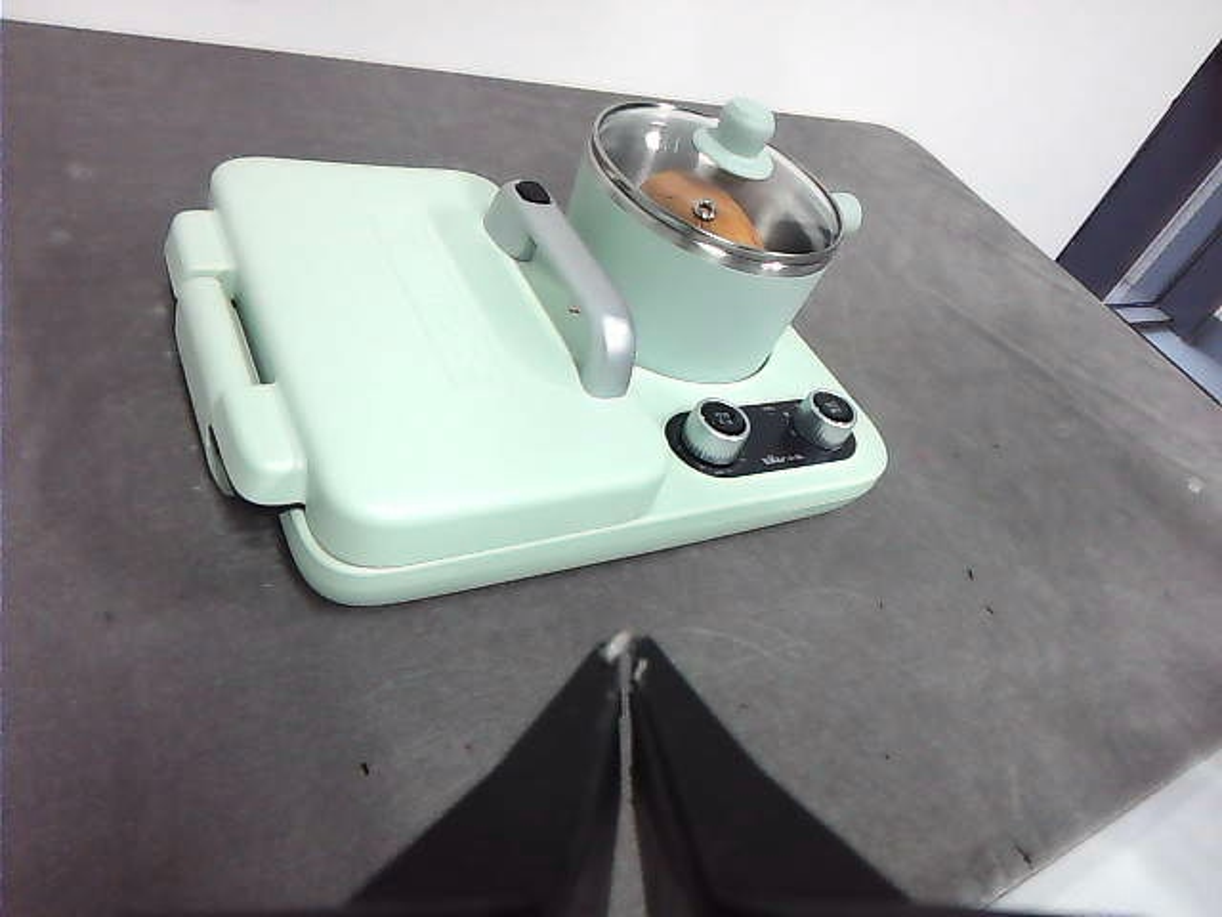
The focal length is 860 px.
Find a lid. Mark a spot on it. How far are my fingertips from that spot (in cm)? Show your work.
Where the fingertips would meet: pixel (632, 667), depth ≈ 12.3 cm
Lid: pixel (701, 176), depth ≈ 48.1 cm
Forward = object depth − fingertip depth = 48.1 − 12.3 = 35.8 cm
Right of the fingertips ≈ 4.1 cm
Down from the fingertips ≈ -18.6 cm
Straight-line distance = √(forward² + right² + down²) = √(35.8² + 4.1² + (-18.6)²) = 40.6 cm
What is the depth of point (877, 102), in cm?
110.8
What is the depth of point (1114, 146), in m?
1.415
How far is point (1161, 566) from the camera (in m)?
0.652
